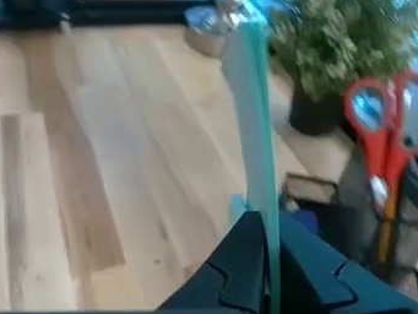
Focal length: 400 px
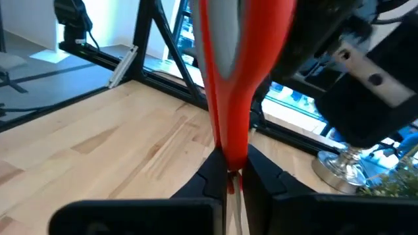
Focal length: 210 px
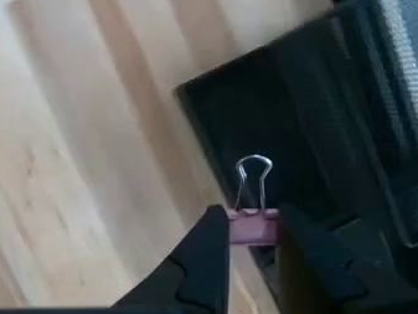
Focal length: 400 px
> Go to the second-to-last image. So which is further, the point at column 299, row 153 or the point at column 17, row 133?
point at column 299, row 153
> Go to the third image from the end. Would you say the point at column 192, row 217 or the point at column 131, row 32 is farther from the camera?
point at column 131, row 32
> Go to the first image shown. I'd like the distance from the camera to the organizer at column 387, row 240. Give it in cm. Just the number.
31.7
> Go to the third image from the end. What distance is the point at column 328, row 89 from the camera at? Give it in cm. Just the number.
39.2
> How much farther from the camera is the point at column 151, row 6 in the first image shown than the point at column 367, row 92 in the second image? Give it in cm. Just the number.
57.1
